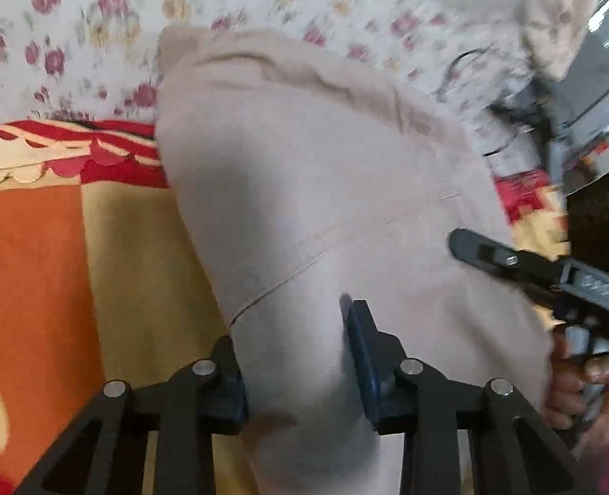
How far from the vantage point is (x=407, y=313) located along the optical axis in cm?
14.7

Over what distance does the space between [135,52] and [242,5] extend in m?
0.10

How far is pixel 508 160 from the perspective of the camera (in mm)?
448

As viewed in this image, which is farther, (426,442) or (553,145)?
(553,145)

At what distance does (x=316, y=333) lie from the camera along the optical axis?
3.92 inches

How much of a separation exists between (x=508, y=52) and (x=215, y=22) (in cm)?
59.1

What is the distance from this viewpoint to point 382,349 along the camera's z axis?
9.1 cm

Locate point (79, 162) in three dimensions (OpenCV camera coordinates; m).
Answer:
(-0.173, -0.062, 0.181)

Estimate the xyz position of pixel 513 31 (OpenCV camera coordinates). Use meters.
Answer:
(0.435, -0.438, 0.400)

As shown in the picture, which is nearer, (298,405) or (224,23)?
(298,405)

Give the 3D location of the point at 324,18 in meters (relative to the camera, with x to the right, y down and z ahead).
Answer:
(0.020, -0.236, 0.252)

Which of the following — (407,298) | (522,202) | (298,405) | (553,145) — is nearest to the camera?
(298,405)

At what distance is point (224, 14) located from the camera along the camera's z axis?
0.20 m

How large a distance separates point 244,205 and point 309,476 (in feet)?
0.34

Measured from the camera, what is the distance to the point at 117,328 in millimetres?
142

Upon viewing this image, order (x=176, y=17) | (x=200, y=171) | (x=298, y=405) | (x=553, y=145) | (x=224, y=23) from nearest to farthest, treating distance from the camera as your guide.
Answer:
(x=298, y=405) < (x=200, y=171) < (x=176, y=17) < (x=224, y=23) < (x=553, y=145)

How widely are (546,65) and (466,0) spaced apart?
33.3cm

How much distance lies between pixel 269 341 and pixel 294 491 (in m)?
0.06

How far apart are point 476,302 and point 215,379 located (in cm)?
15.5

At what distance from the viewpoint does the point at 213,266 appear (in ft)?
0.38

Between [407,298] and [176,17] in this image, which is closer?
[407,298]

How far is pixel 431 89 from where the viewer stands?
37.3cm

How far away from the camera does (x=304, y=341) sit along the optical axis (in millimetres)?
98
